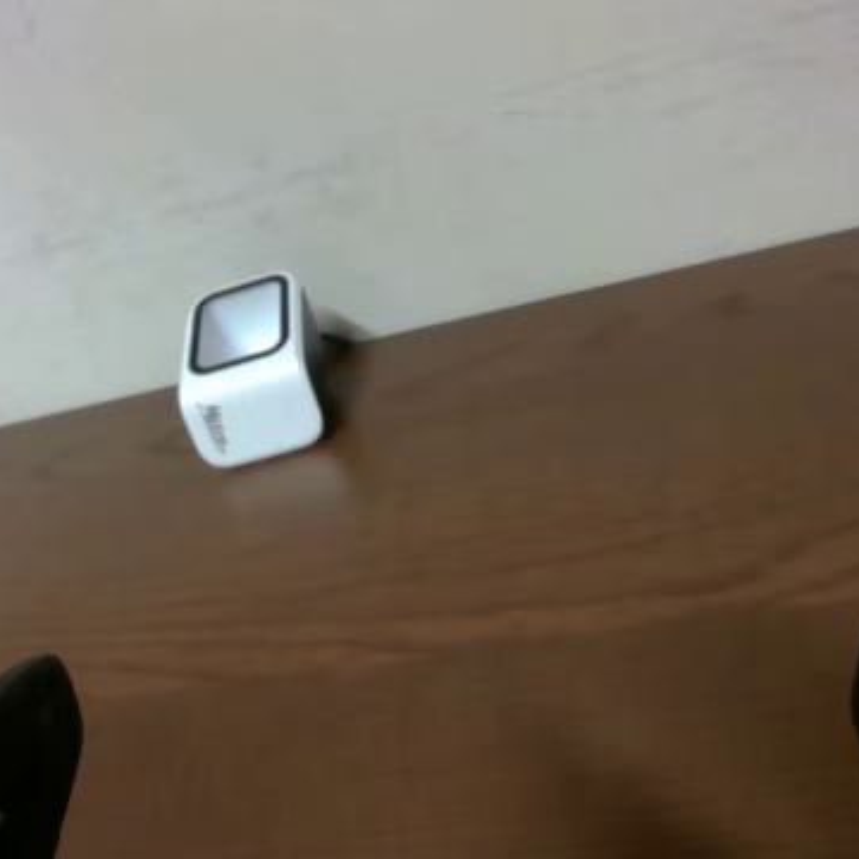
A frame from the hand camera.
Q1. What is the fingertip distance to the scanner located at (254, 371)?
A1. 40.8 cm away.

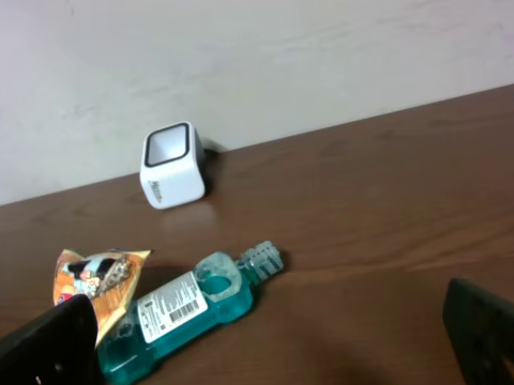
Q2. What is the fingertip distance to the bag located at (95, 276)?
A2. 25.4 cm away.

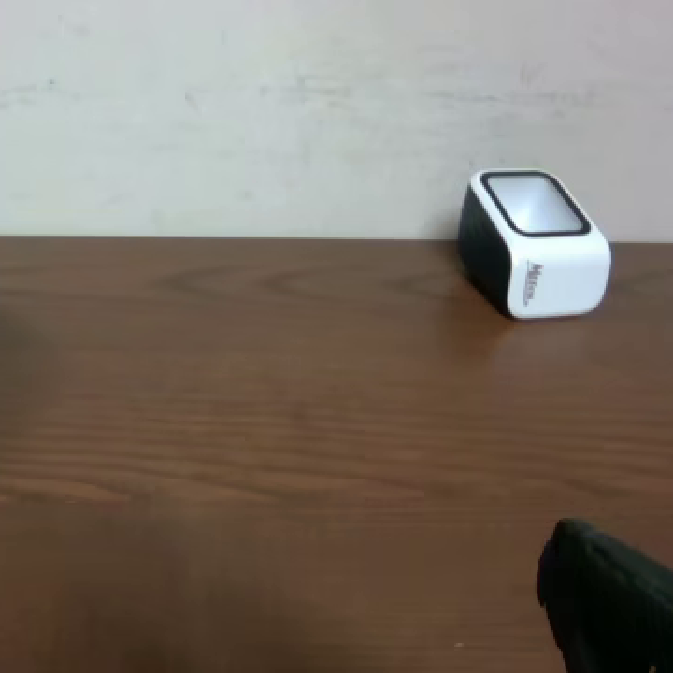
Q3. What is the fingertip distance to the scanner located at (535, 243)?
A3. 43.6 cm away.

